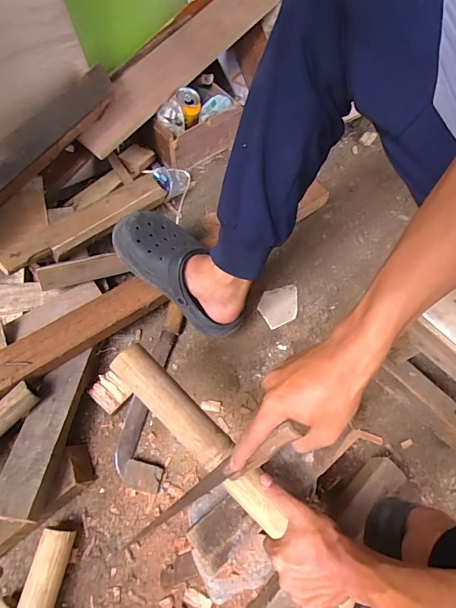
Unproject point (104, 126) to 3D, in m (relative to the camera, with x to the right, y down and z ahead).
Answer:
(-0.242, -0.347, 0.720)

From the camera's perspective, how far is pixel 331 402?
31.2cm

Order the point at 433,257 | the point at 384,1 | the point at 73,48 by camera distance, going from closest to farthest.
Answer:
the point at 433,257
the point at 384,1
the point at 73,48

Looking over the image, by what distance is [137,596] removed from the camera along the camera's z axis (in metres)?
0.54

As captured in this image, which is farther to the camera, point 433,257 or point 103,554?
point 103,554

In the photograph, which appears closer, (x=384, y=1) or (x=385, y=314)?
(x=385, y=314)

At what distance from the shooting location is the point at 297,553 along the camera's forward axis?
41.6 centimetres

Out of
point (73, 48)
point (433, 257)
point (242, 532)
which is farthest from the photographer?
point (73, 48)

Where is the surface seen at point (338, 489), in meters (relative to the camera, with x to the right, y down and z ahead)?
(0.181, 0.303, 0.600)

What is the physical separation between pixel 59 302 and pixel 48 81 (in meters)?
0.44

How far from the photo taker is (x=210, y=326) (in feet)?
2.05

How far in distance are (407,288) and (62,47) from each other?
778 mm

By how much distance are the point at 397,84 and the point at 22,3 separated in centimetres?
65.6

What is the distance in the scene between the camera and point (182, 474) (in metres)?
0.60

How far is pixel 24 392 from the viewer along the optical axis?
544 millimetres

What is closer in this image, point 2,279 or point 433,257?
point 433,257

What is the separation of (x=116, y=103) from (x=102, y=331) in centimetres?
46.1

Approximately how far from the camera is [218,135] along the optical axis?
33.24 inches

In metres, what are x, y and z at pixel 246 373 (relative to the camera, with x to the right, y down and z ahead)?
(0.034, 0.128, 0.680)

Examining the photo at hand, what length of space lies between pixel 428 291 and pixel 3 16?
795 mm

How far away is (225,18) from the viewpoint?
844 mm

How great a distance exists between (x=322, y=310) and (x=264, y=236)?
0.29m

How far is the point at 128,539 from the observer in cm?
56.1
